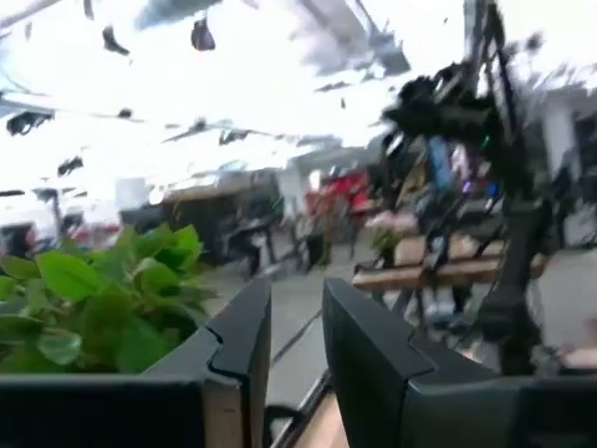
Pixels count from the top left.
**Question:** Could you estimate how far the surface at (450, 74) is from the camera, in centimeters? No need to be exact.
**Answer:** 65 cm

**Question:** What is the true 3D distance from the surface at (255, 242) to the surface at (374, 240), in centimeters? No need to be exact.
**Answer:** 376 cm

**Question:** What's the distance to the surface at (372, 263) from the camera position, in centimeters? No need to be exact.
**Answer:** 222 cm

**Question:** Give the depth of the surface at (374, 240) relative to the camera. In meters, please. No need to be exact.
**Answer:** 2.17 m

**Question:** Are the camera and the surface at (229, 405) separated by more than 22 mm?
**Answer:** yes

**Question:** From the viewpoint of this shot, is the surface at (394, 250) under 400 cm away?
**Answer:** yes

